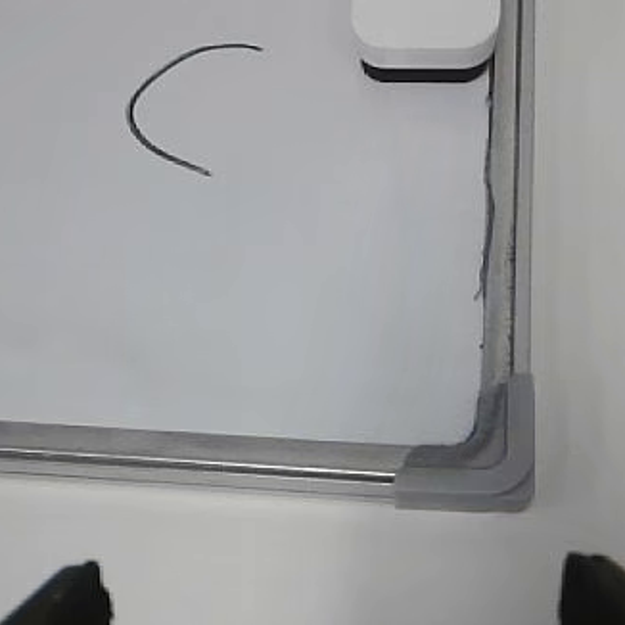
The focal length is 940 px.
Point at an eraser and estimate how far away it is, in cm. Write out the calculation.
Position in the image: (426, 33)
Edges: (359, 42), (495, 42)
Apparent size = 495 - 359 = 136 px
Real size: about 5.3 cm
Depth = focal length * real size / apparent size = 940 * 5.3 / 136 = 36.6 cm
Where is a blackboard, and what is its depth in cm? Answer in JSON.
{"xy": [474, 472], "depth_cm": 30.0}
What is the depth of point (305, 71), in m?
0.397
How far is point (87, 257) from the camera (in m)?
0.361
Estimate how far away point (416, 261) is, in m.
0.350
